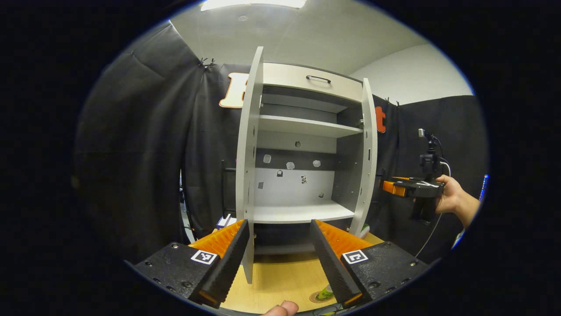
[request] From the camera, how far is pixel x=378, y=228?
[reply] around 1003 mm
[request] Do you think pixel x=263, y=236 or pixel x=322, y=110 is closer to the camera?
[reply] pixel x=263, y=236
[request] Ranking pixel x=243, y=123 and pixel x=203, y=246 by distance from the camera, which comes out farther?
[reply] pixel x=243, y=123
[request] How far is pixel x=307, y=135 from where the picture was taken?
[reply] around 816 mm
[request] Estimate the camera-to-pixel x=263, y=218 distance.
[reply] around 533 mm
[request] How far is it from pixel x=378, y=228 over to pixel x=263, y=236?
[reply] around 1194 mm
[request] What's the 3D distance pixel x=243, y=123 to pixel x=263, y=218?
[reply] around 459 mm
